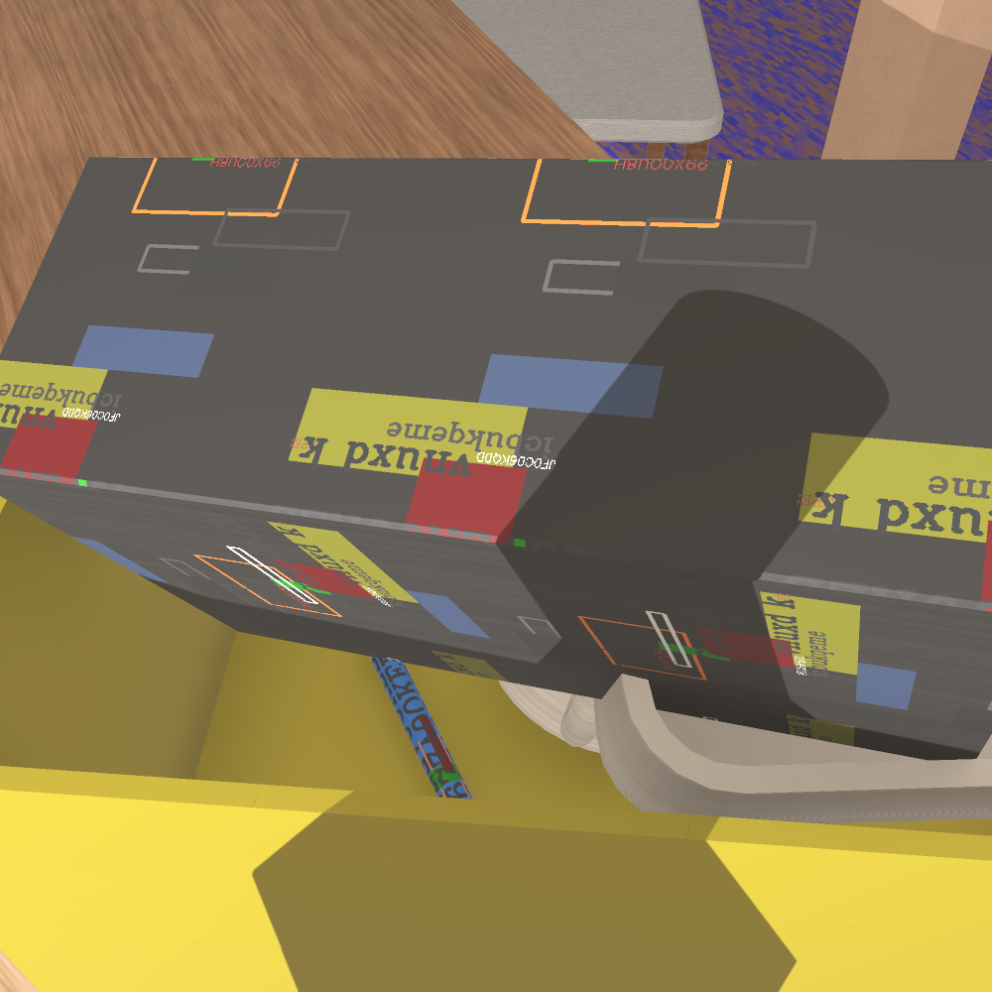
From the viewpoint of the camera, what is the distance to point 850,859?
7.07 inches

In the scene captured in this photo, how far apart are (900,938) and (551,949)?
68 mm

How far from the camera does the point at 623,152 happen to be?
2138mm

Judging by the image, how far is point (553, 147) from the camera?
657 mm

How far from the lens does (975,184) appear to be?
15.0cm

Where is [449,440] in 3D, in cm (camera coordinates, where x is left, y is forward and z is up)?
(0.7, 15.9, 0.8)

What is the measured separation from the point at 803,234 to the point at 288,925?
16.7 cm

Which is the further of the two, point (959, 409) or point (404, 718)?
point (404, 718)

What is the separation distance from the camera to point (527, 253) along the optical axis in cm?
16.8

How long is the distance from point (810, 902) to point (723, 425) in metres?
0.10

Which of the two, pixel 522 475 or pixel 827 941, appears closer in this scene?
pixel 522 475

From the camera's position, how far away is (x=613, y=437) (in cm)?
15.1

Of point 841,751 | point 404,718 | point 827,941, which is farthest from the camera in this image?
point 404,718

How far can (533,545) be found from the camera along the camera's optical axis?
14.8 cm

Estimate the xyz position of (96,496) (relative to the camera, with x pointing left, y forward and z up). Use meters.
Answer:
(0.067, 0.181, 0.000)

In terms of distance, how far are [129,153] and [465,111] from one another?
0.688 ft

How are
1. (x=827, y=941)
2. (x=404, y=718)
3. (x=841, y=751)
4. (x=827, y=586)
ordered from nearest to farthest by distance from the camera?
(x=827, y=586) → (x=827, y=941) → (x=841, y=751) → (x=404, y=718)

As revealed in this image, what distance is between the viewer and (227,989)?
0.26 m

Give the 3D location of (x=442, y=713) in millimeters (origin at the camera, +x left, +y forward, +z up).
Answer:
(19, 385, -78)

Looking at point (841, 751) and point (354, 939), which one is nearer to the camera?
point (354, 939)

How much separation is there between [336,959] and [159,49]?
2.241ft

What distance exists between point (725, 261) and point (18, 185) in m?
0.58

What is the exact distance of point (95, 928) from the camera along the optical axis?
0.758 ft
